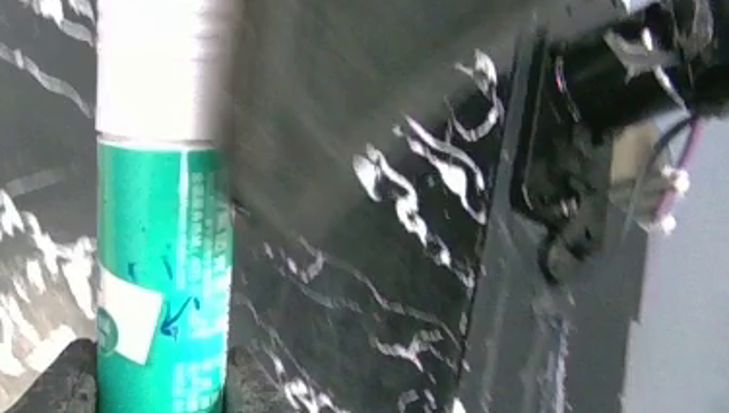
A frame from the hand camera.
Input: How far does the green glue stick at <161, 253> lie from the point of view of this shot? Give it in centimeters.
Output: 10.6 cm.
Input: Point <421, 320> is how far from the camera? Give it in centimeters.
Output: 41.0 cm.
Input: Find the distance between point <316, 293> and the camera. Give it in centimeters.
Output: 36.9 cm.
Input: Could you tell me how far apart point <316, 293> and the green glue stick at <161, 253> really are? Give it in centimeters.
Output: 26.6 cm.
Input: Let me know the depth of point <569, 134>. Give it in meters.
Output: 0.525 m.
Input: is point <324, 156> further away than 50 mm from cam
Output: Yes.
